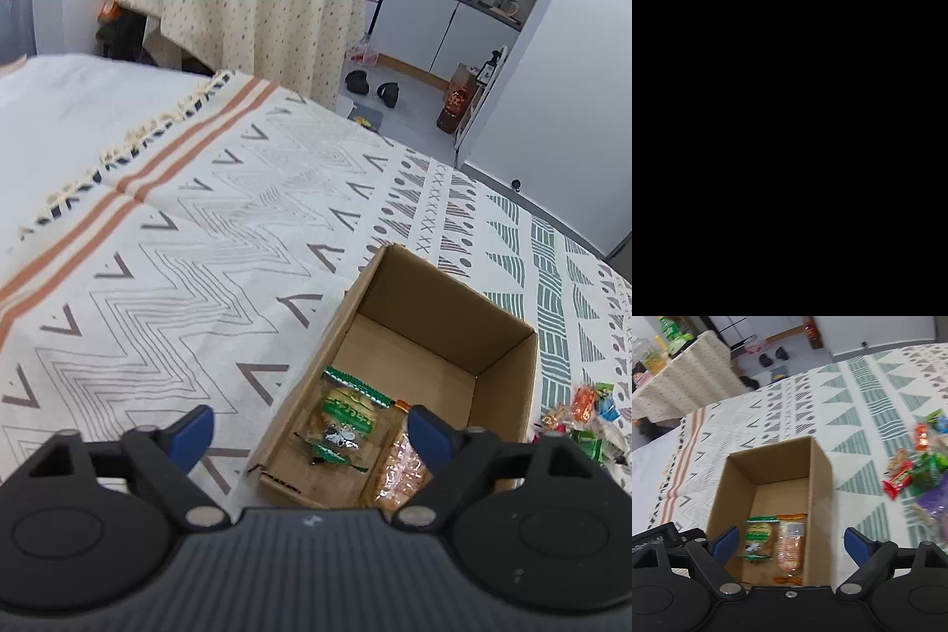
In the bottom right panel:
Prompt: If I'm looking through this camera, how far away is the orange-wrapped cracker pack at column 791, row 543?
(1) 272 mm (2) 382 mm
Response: 1

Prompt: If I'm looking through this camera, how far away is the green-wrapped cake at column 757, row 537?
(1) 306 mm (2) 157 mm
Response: 1

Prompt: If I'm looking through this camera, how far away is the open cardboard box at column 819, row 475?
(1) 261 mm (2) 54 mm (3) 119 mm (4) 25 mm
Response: 1

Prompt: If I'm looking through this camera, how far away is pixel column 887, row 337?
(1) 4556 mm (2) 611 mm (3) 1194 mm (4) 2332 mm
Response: 3

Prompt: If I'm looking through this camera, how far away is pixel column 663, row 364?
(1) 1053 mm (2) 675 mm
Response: 2

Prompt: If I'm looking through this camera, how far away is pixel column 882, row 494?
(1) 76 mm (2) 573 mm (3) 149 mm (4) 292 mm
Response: 4

